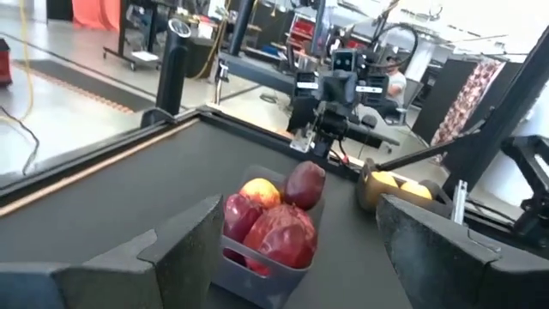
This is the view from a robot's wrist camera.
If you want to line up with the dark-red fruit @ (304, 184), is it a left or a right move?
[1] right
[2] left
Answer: 1
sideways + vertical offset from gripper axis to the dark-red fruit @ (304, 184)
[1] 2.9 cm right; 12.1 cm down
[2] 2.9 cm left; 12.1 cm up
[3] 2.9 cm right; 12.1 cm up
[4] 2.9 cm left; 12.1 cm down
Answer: 1
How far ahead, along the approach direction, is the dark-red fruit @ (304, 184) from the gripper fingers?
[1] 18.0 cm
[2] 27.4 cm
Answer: 2
